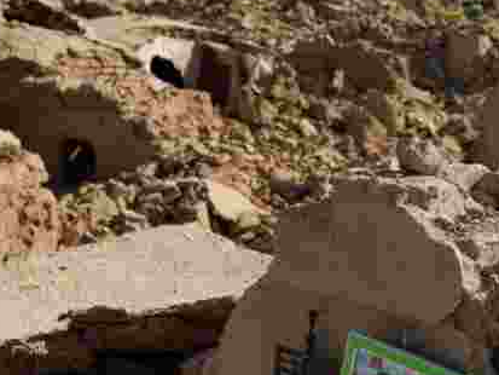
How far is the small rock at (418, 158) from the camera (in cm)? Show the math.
Edge pixels: (397, 159), (446, 159)
Physical size: about 17.4 cm
Size in pixels = 446 - 397 = 49 px
Focal length: about 1190 px
Distance from the camera = focal length * physical size / size in pixels = 1190 * 17.4 / 49 = 422.6 cm
